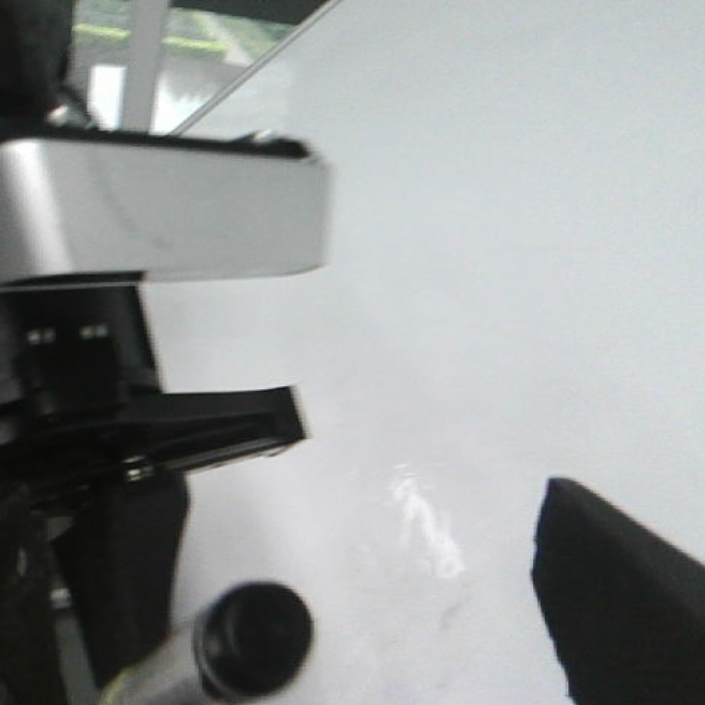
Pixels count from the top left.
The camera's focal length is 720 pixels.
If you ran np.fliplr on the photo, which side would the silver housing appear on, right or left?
right
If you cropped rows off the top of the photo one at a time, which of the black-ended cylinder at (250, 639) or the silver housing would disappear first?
the silver housing
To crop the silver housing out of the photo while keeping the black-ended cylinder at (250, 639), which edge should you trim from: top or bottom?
top
